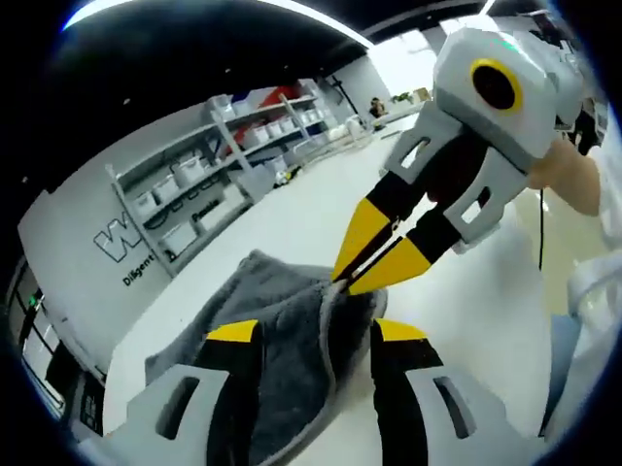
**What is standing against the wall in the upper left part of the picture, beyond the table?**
It is a shelving unit holding white bins.

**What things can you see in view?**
I can see a grey cloth on a white table, yellow-tipped grippers, shelves holding white bins, a wall with lettering and part of a person.

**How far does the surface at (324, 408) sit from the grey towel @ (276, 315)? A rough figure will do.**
13 centimeters.

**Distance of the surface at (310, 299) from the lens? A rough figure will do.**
22 centimeters.

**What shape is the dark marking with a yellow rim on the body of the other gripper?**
Round, like an oval

